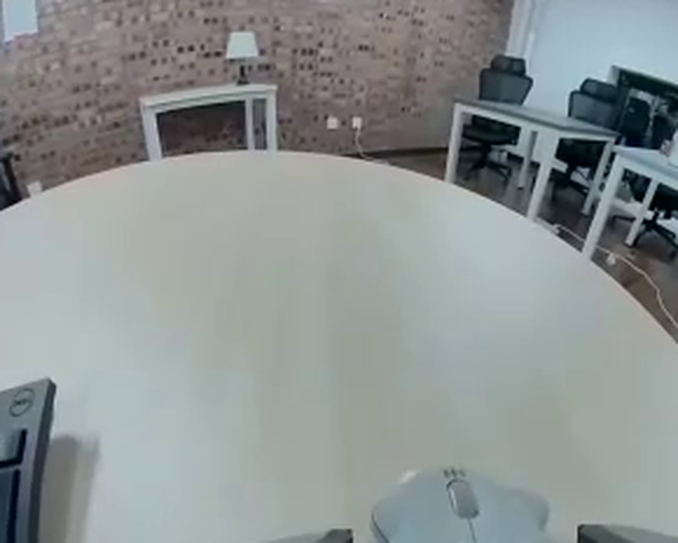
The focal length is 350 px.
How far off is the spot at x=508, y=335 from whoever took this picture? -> 199 millimeters.
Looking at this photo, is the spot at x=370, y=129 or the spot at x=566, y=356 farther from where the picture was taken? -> The spot at x=370, y=129.
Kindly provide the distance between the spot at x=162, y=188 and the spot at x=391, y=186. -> 309 millimeters.
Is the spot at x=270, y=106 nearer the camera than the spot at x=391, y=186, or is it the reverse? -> The spot at x=391, y=186.
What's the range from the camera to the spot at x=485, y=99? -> 3105 millimeters.
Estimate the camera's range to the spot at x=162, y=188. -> 501 millimeters.
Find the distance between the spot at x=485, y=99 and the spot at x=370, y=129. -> 1109 millimeters.
